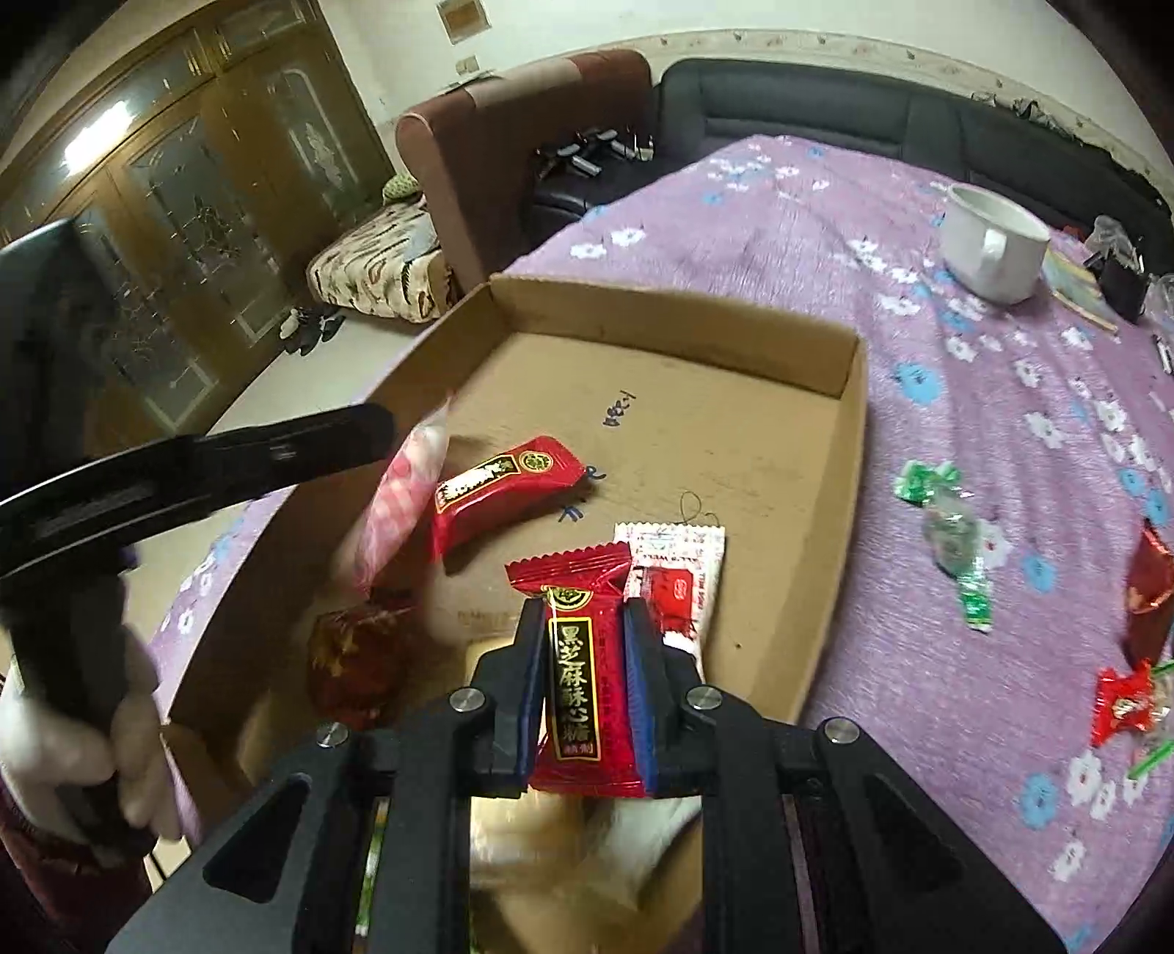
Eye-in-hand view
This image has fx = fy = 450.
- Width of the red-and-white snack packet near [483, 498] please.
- Maybe 0.026 metres.
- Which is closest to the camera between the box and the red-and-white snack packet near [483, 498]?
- The red-and-white snack packet, I think.
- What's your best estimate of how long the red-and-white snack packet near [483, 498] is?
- Approximately 0.062 metres.
